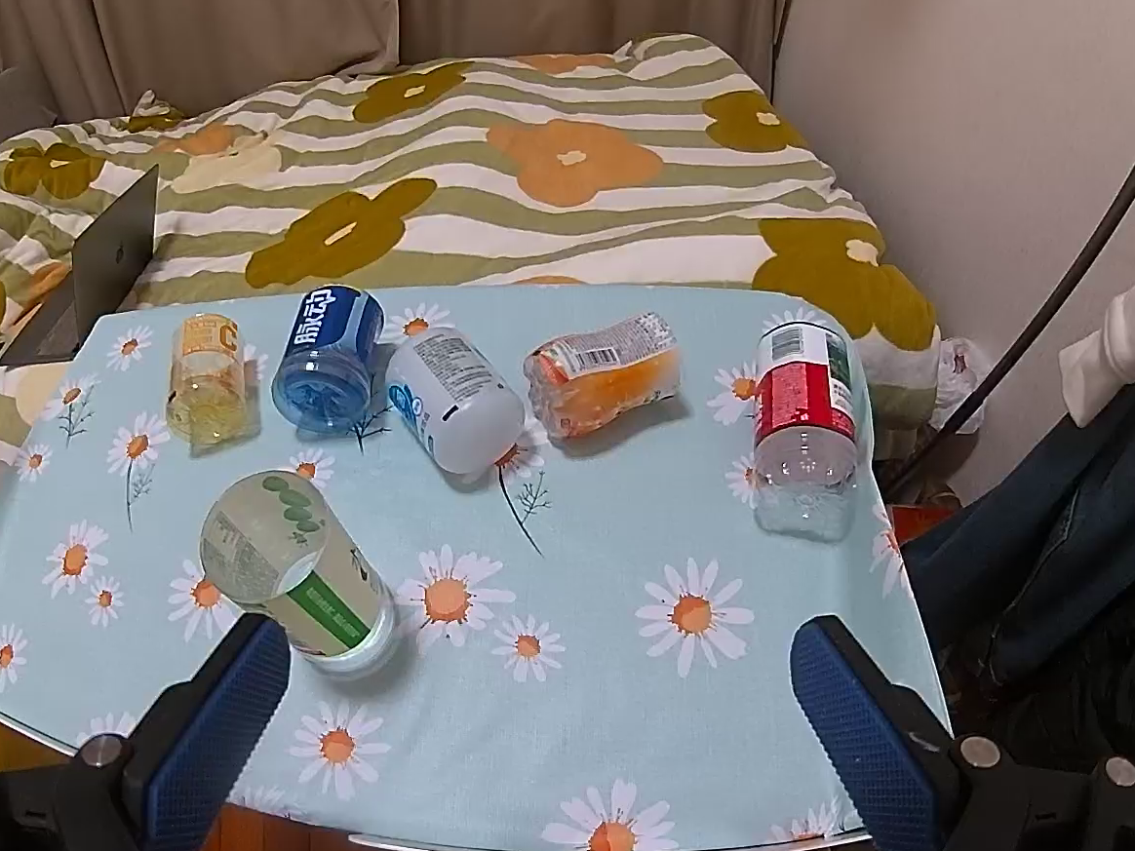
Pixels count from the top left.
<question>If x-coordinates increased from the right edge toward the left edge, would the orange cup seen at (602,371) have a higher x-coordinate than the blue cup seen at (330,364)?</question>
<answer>No.</answer>
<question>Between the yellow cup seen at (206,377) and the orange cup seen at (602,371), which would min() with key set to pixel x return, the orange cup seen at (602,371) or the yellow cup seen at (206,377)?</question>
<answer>The yellow cup.</answer>
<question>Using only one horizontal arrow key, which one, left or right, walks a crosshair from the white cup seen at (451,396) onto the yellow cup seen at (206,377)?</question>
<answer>Left.</answer>
